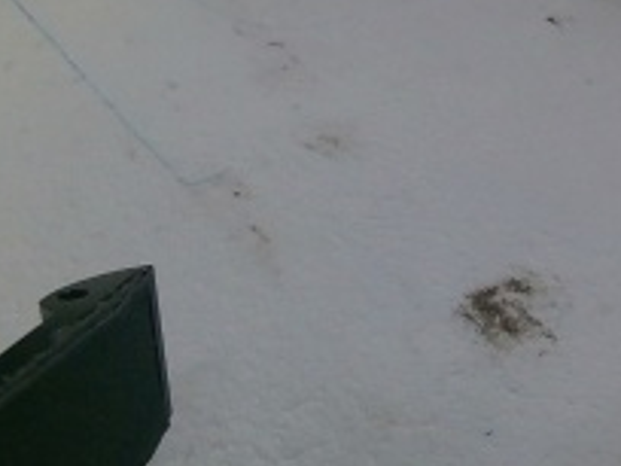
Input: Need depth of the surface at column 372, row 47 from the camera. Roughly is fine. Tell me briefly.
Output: I'd say 24 centimeters.
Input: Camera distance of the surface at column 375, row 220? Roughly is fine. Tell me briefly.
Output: I'd estimate 18 centimeters.
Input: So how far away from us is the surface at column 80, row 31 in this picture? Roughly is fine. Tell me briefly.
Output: Its depth is about 23 centimeters.
